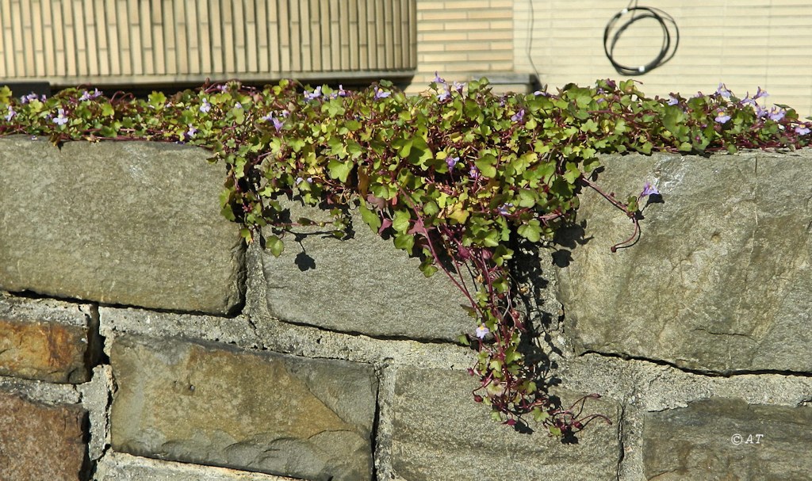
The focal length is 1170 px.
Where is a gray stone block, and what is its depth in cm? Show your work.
Location: (485, 441)
Endpoints: (393, 421), (618, 459)
Span in the image = sqrt((618 - 393)^2 + (459 - 421)^2) = 228 px
Physical span: about 24.0 cm
Distance from the camera = focal length * physical span / span in the image = 1170 * 24.0 / 228 = 123.2 cm
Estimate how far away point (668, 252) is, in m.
1.132
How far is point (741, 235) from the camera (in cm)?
110.9
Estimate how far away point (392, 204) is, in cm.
116.1
